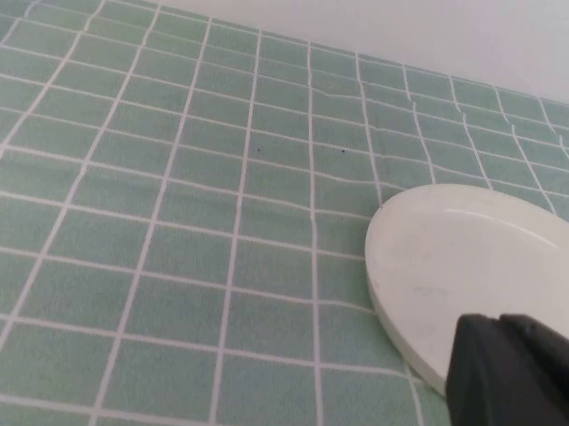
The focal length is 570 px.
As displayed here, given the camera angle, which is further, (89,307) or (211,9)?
(211,9)

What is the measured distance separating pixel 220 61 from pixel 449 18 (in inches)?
9.54

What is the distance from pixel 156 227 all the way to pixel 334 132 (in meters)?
0.201

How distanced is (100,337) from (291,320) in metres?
0.105

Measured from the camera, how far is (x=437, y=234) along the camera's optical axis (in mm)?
421

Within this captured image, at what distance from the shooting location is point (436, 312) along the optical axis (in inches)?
14.06

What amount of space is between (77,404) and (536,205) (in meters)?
0.377

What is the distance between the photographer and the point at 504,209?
17.35 inches

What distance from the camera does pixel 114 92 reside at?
475 millimetres

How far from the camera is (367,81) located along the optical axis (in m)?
0.593

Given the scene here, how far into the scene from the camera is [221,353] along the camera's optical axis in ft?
1.001

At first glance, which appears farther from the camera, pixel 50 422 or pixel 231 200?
pixel 231 200

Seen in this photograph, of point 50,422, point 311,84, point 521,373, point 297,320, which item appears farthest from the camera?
point 311,84

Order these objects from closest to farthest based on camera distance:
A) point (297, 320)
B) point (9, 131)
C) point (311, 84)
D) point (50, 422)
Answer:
point (50, 422), point (297, 320), point (9, 131), point (311, 84)

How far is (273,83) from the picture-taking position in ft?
1.808

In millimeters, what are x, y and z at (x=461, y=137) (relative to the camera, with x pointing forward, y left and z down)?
(535, -165, -71)

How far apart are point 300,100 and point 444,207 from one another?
0.176 meters

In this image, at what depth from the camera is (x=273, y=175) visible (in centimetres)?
43.7

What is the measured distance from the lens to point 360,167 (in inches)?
18.39

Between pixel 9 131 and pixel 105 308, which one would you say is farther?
pixel 9 131

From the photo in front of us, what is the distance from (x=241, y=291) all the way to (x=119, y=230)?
0.086 meters

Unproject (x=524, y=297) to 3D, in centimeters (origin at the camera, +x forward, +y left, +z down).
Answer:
(37.5, -15.7, 5.6)

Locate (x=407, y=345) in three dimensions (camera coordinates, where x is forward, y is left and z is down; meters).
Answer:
(0.309, -0.066, 0.072)
